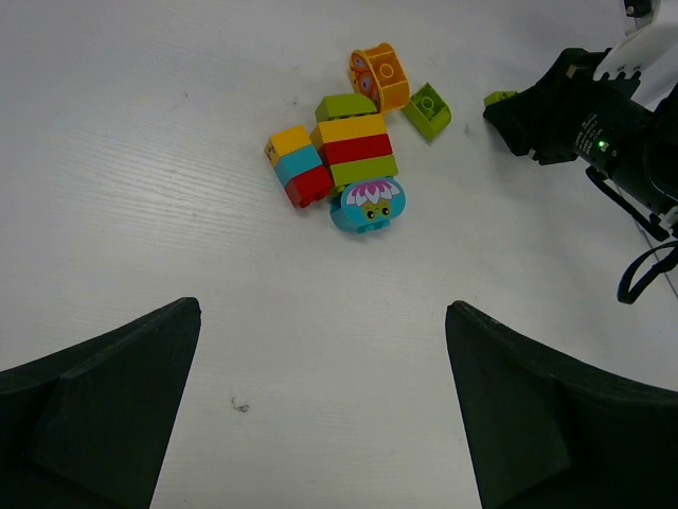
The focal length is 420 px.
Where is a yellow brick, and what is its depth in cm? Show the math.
Position in the image: (290, 140)
Endpoints: (266, 155), (305, 131)
Apparent span = √((305 - 266)² + (155 - 131)²) = 46 px
Actual span ≈ 4.1 cm
Distance from the camera = focal length · actual span / apparent span = 420 · 4.1 / 46 = 37.4 cm
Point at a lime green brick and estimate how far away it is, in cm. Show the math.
Position in the image: (427, 110)
Endpoints: (414, 124), (443, 100)
Apparent span = √((443 - 414)² + (124 - 100)²) = 38 px
Actual span ≈ 3.9 cm
Distance from the camera = focal length · actual span / apparent span = 420 · 3.9 / 38 = 43.1 cm
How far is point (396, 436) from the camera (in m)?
0.373
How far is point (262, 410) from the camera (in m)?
0.338
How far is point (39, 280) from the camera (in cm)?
30.0
